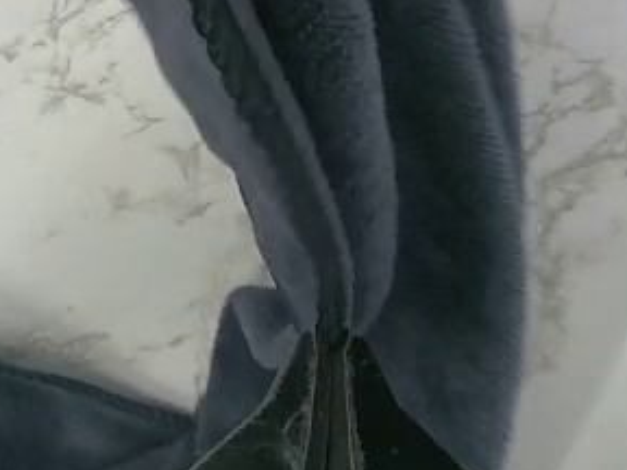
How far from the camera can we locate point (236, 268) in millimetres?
285

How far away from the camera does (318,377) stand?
0.402 feet

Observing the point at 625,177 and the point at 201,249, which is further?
the point at 201,249

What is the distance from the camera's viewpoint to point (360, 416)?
0.105 m

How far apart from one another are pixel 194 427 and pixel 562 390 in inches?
4.55

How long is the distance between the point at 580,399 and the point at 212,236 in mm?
130

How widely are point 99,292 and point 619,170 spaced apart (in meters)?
0.177

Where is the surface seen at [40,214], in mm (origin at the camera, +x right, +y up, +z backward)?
(-98, 7, -308)

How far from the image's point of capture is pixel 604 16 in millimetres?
273

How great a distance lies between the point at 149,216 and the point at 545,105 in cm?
13.8

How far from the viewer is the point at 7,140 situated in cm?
31.8

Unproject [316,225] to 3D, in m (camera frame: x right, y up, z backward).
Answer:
(0.001, 0.002, -0.138)

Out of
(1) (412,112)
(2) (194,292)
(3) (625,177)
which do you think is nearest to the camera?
(1) (412,112)

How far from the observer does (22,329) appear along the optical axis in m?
0.300

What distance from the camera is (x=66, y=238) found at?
0.995ft

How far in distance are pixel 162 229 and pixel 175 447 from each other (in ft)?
0.241

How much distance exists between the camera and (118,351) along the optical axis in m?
0.289

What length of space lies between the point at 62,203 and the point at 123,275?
37mm

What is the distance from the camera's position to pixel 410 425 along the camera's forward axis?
4.03 inches

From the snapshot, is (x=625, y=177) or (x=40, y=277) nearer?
(x=625, y=177)

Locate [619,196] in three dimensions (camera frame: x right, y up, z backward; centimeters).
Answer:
(9.5, 1.2, -26.0)

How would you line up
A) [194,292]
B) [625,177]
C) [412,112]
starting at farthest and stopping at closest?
1. [194,292]
2. [625,177]
3. [412,112]

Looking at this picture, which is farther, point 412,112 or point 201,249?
point 201,249
